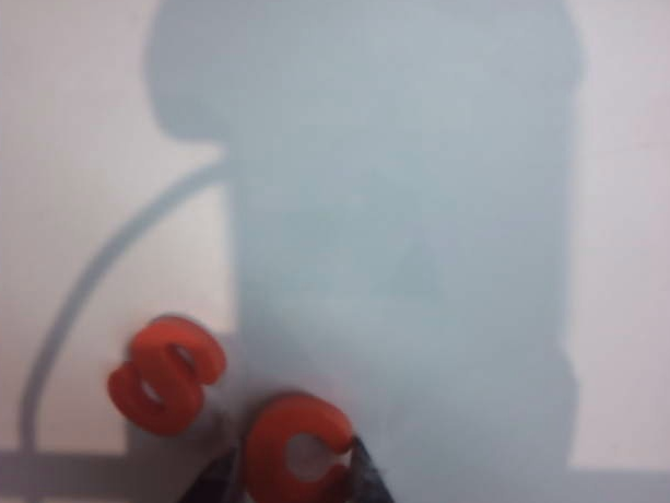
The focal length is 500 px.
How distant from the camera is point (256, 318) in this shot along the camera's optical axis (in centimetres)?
10.2

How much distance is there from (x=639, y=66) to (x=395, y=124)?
0.150ft

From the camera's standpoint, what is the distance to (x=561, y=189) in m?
0.095

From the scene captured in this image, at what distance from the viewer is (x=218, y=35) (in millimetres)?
94

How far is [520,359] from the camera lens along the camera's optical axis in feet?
0.331

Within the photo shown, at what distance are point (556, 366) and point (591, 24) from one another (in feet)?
0.215

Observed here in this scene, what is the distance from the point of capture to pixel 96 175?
0.099 m

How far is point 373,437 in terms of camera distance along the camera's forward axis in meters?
0.105

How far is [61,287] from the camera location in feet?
0.338

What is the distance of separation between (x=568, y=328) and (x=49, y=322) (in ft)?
0.348

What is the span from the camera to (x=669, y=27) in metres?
0.090

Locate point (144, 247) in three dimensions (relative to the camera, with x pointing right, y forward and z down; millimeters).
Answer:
(-38, 101, -1)

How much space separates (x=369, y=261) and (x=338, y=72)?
0.037 metres

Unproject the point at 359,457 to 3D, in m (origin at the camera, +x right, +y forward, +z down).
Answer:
(0.004, 0.089, 0.037)

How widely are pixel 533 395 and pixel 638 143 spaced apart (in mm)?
53

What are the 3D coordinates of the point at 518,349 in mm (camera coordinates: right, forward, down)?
(37, 101, 20)

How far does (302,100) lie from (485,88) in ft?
0.113

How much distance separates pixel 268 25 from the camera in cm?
9.3
